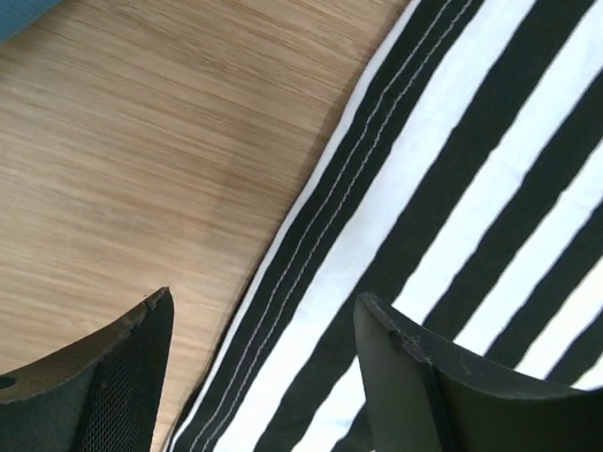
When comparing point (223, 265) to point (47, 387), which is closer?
point (47, 387)

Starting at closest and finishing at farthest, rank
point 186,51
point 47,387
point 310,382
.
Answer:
point 47,387 → point 186,51 → point 310,382

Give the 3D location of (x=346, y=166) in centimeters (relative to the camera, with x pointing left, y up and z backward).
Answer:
(-1.7, 2.2, -17.3)

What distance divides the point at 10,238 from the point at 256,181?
9.3 cm

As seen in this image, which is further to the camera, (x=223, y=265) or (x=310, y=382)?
(x=310, y=382)

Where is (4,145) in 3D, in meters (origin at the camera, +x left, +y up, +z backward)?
(0.102, 0.028, -0.149)

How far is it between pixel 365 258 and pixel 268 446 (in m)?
0.10

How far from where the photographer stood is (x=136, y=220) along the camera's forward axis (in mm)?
166

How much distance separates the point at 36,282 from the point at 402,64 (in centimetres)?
15.9

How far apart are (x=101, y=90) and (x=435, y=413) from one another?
0.14m

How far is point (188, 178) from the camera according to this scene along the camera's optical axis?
16.4 cm

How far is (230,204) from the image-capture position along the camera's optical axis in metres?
0.17

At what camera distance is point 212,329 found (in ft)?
0.61

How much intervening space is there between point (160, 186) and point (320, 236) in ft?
0.21

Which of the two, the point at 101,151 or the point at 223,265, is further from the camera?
the point at 223,265

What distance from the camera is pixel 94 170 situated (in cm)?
15.7

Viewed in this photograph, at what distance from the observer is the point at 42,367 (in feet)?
0.26

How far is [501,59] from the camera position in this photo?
0.553 ft

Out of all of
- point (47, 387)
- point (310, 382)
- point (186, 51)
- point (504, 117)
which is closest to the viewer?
point (47, 387)

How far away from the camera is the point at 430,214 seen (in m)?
0.18

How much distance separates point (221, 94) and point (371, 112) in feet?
0.18

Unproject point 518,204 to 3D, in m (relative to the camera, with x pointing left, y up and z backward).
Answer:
(-0.089, 0.009, -0.190)

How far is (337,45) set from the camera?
6.20 inches
